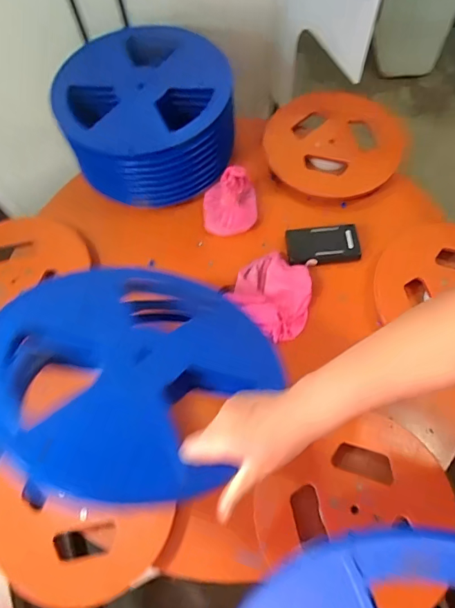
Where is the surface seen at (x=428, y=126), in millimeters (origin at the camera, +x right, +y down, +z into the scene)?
(664, -586, 1394)

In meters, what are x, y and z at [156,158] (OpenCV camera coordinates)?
(-0.119, -0.244, 0.707)

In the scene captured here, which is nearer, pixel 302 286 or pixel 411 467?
pixel 411 467

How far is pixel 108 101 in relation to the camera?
29.70 inches

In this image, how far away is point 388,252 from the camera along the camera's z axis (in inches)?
29.62

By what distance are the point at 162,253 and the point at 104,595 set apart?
1.989 feet

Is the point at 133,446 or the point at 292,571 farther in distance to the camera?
the point at 133,446

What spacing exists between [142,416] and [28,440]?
0.10 m

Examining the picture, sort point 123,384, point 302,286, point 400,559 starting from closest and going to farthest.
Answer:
point 400,559, point 123,384, point 302,286

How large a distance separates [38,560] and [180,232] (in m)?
0.61

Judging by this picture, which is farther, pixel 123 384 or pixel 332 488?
pixel 332 488

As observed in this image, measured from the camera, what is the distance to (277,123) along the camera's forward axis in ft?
2.85

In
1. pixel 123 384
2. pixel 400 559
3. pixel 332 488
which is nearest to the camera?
pixel 400 559

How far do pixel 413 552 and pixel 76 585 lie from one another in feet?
1.53

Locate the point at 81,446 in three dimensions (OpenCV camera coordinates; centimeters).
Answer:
(-12.8, 12.6, 37.1)

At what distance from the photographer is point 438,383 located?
1.158ft

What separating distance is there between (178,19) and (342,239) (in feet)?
2.16

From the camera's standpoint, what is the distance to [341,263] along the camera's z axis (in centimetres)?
75.7

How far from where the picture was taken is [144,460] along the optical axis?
379 millimetres

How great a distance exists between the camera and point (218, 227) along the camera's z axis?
31.27 inches

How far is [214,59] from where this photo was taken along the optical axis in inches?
29.96

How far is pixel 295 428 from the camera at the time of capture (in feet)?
1.21

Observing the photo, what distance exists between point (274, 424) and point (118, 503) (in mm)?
148
